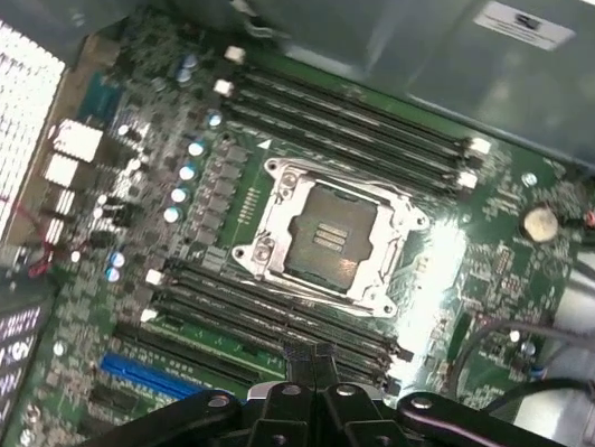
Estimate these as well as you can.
how far away is pixel 359,205 from the camera in this shot
(A) 39.8 cm
(B) 26.3 cm
B
Compared with pixel 183,407, is pixel 105,425 closer to the camera?
(A) No
(B) Yes
A
Next, the distance between pixel 85,16 and pixel 359,205.
(A) 7.8 cm
(B) 37.6 cm
(C) 17.1 cm
(D) 3.5 cm
C
Would pixel 326,370 be more than 9 cm from the camera in this shot?
(A) No
(B) Yes
B
